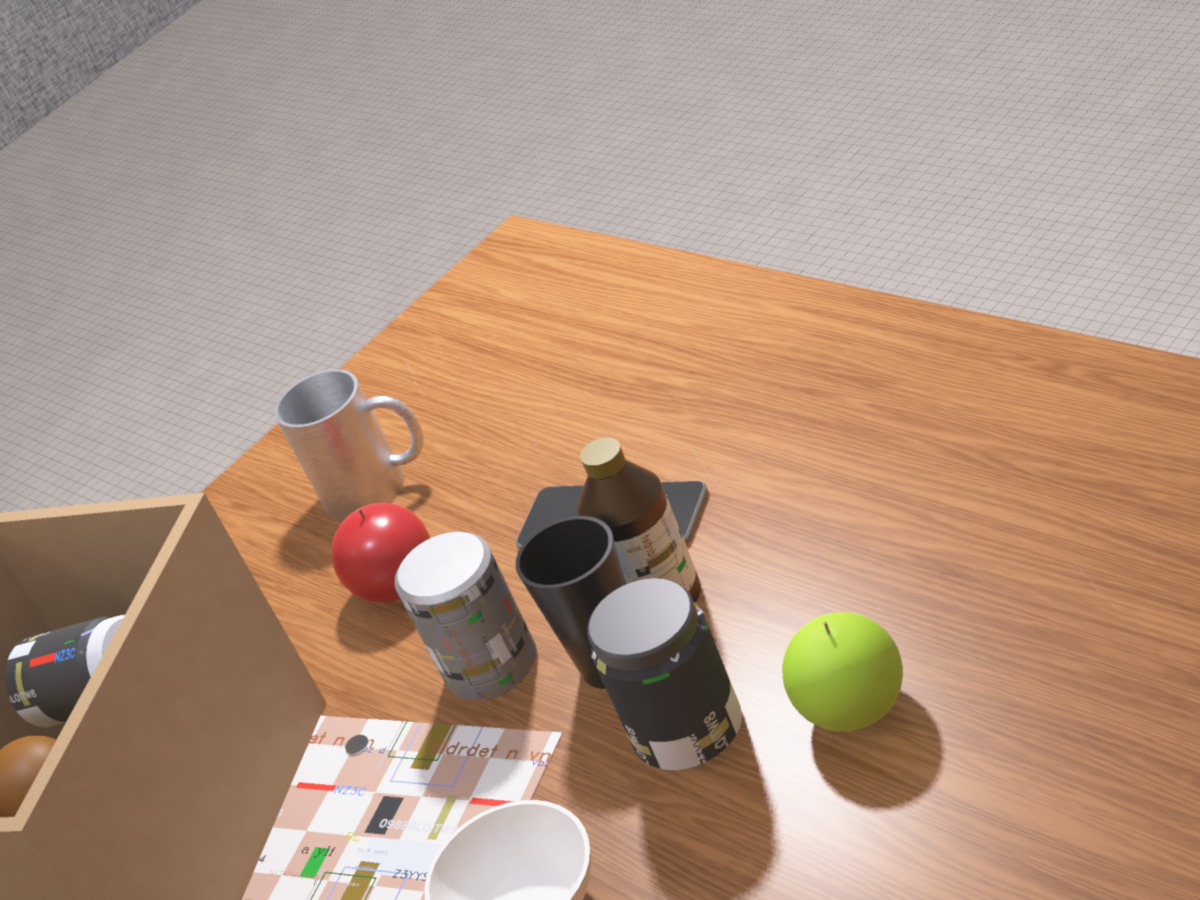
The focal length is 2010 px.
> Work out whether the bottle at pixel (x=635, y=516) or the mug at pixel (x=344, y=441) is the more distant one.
The mug
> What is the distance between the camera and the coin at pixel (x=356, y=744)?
Approx. 1.50 m
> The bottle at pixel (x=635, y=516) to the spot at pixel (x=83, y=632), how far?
Approx. 0.40 m
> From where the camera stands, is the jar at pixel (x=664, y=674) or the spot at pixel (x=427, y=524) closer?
The jar at pixel (x=664, y=674)
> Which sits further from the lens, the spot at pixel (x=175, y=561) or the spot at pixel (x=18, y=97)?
The spot at pixel (x=18, y=97)
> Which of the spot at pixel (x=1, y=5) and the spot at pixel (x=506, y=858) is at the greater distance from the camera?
The spot at pixel (x=1, y=5)
